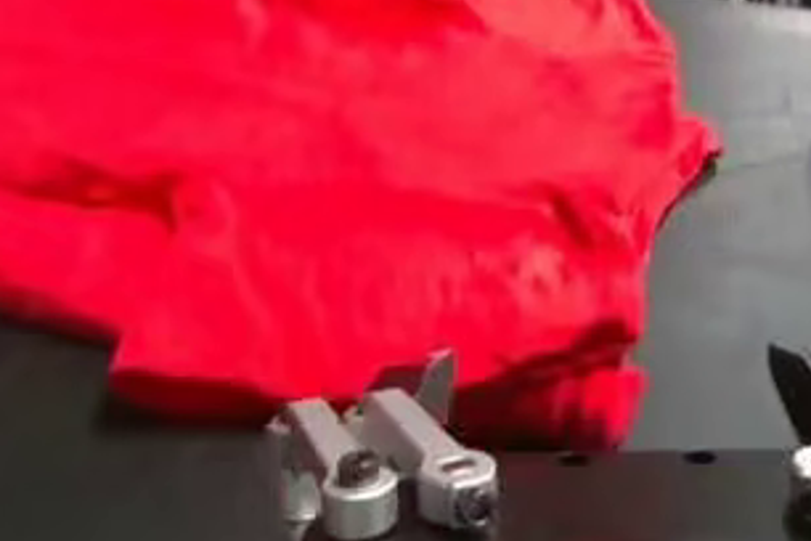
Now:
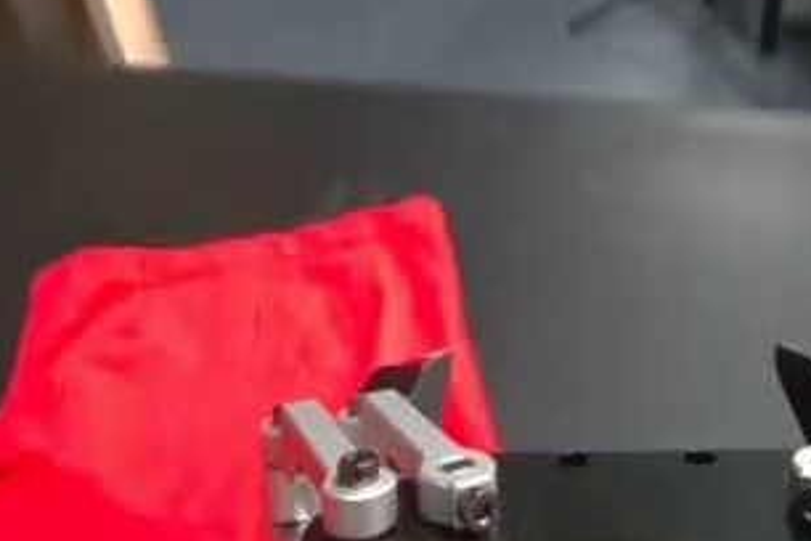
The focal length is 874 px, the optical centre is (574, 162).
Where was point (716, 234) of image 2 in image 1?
[741, 44]
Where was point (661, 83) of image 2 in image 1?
hidden
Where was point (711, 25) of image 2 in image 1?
hidden
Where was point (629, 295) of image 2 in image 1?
[686, 59]
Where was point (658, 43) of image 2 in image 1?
hidden
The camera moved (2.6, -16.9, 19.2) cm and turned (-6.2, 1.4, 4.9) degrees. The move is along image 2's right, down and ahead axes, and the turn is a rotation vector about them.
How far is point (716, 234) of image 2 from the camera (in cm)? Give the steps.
Match in image 1: (741, 44)
Lens distortion: small
Without the rotation = (741, 44) rotated by (6.2, -1.4, -4.9) degrees = (707, -67)
Disparity in y = -67 − 234 = -301 px
Pixels from centre = -67 − 162 = -229 px
Depth = (focal length × move down − pixels from centre × move ahead) ÷ disparity = (874 × (-16.9) − (-229) × 19.2) ÷ (-301) = (-14770.6 − (-4396.8)) ÷ (-301) = -10373.8 ÷ (-301) = 34.5 cm
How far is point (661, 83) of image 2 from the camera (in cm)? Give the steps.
Match in image 1: hidden, so can't triangulate
Estimated depth ≈ 209.3 cm
